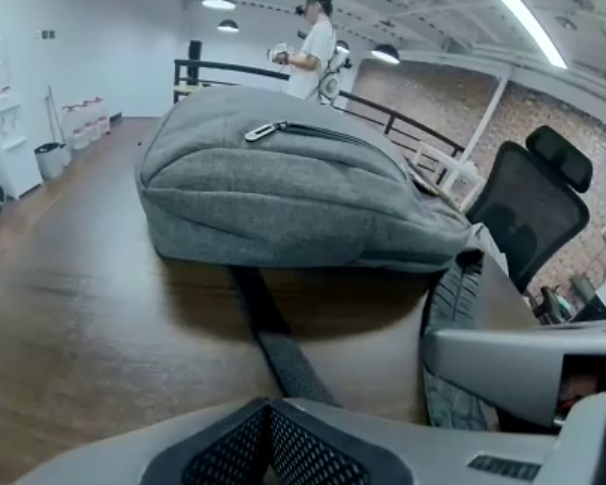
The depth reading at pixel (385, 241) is 21.5 cm.
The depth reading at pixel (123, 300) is 14.0 cm.
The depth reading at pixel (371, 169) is 21.3 cm.
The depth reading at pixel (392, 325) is 20.8 cm.
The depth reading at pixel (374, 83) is 480.9 cm.
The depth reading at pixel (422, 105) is 391.0 cm.
